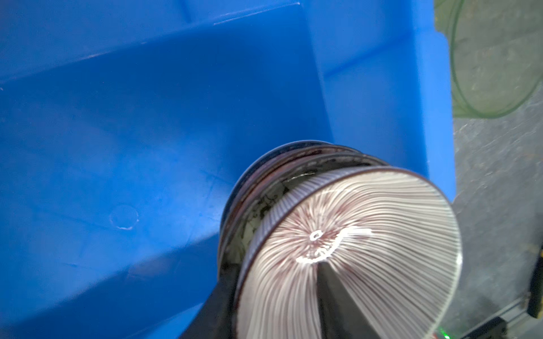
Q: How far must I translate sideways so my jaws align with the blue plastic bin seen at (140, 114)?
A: Best guess: 10.3 centimeters to the left.
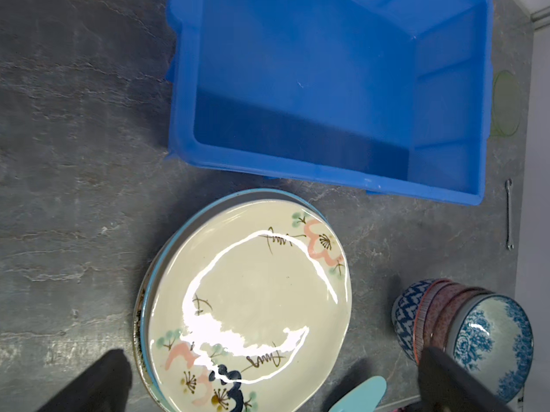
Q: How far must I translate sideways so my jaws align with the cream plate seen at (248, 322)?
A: Best guess: 1.5 centimeters to the left.
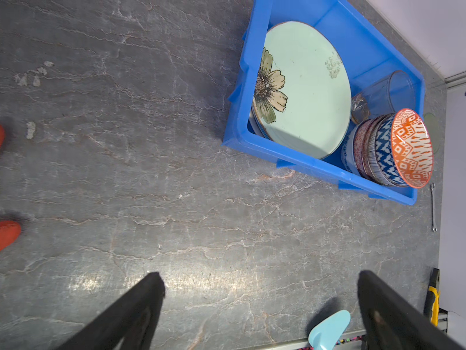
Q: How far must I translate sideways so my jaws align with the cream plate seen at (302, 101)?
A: Best guess: 8.0 centimeters to the right.
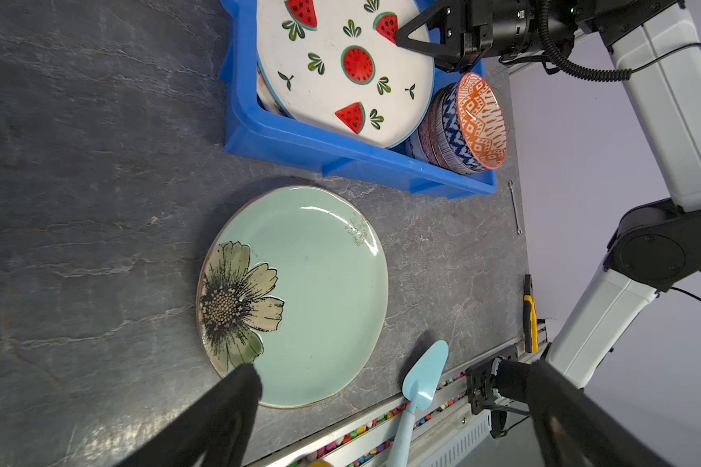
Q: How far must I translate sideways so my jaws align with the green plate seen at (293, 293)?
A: Best guess: 9.2 centimeters to the left.
